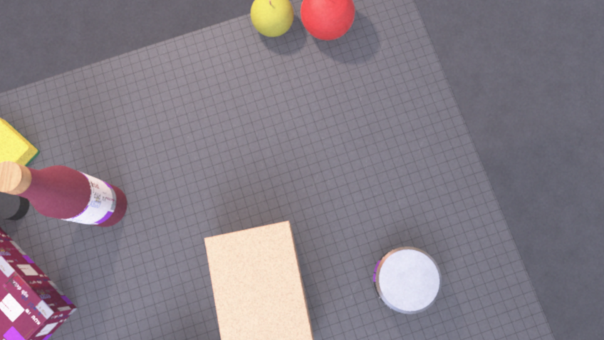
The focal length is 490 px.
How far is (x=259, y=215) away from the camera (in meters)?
0.687

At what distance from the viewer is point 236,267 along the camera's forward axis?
0.597m

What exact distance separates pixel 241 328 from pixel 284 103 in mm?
318

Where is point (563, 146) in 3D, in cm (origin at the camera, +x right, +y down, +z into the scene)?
(72.9, -6.5, 137.4)

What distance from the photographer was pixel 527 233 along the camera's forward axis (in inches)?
52.40

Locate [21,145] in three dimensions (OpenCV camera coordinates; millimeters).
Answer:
(-388, -33, 680)

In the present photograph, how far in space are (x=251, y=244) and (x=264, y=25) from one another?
0.309m

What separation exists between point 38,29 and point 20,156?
981 millimetres

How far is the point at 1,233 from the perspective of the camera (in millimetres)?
677

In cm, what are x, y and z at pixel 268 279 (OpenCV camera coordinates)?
(-4.1, 13.2, 59.3)

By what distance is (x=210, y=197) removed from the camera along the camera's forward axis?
2.275 ft

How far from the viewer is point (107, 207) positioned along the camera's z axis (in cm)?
63.0

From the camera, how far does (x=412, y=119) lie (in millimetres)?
709

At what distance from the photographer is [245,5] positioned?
1.479 m

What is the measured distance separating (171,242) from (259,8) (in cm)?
34.7

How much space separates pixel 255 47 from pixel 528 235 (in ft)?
3.192

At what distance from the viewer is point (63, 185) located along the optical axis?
535 mm

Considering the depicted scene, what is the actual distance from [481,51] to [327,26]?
0.909 metres
